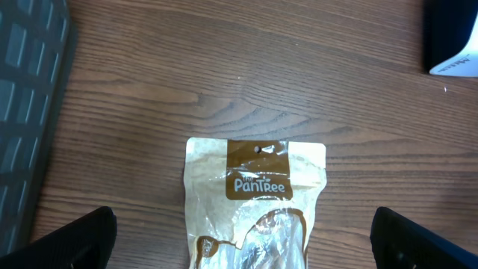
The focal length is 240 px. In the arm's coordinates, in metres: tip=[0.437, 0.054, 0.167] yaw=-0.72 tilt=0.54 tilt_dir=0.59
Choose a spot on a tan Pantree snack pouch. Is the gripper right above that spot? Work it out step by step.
Tan Pantree snack pouch: at (255, 180)
Where the gripper would land: (215, 177)
Gap right in the picture: about 0.040 m
Gap up in the picture: about -0.003 m
Picture right, in the arm's axes = (cos(yaw), sin(yaw)) = (cos(-0.72), sin(-0.72)) = (0.752, -0.659)
Picture up, in the arm's axes = (-sin(yaw), cos(yaw)) = (0.659, 0.752)
Move = gap right * picture right + gap up * picture up = 0.040 * (0.752, -0.659) + (-0.003) * (0.659, 0.752) = (0.028, -0.029) m
Target = tip + move = (0.437, 0.054) + (0.028, -0.029) = (0.465, 0.025) m
Length of the move = sqrt(0.028^2 + (-0.029)^2) = 0.040 m
Lined up (within 0.02 m)? 0.040 >= 0.02, so no
